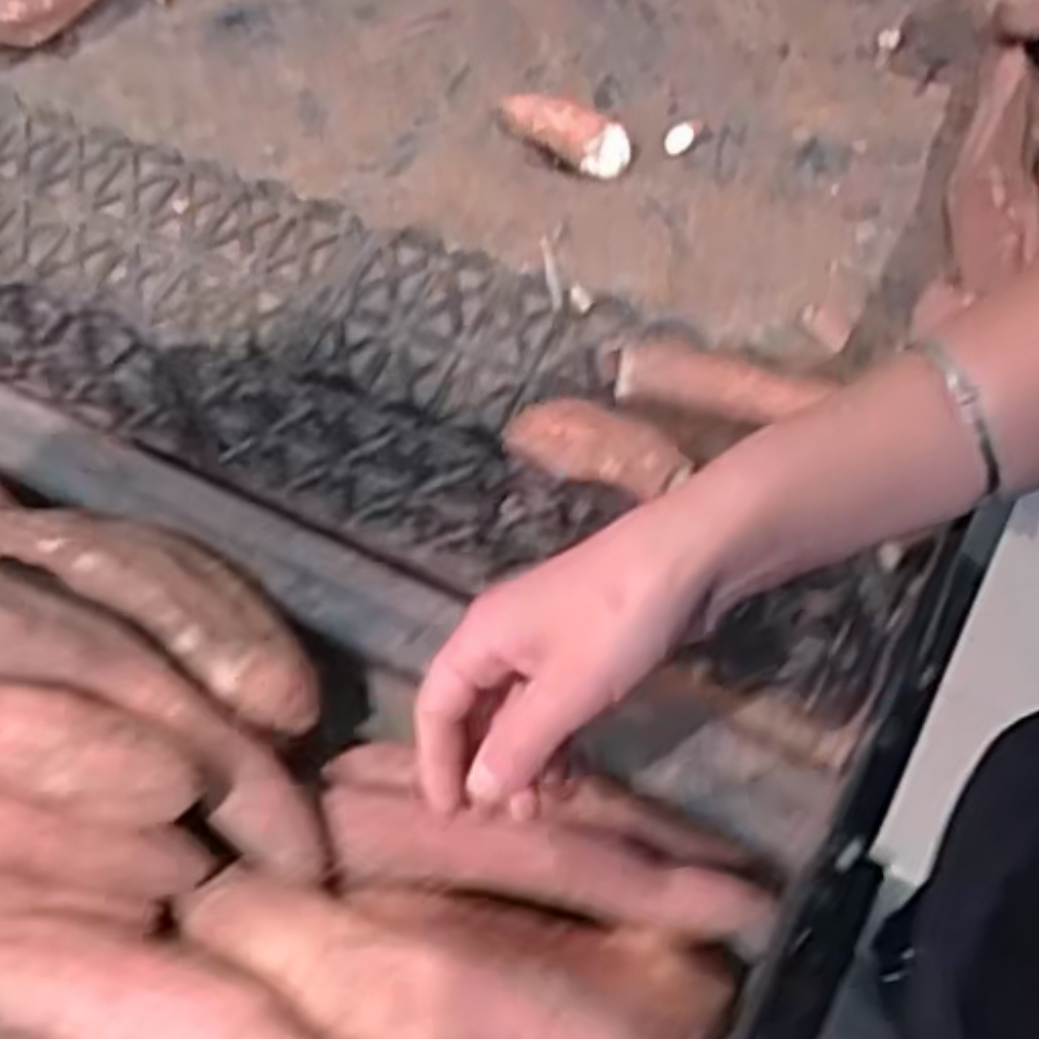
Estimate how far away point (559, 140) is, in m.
0.805
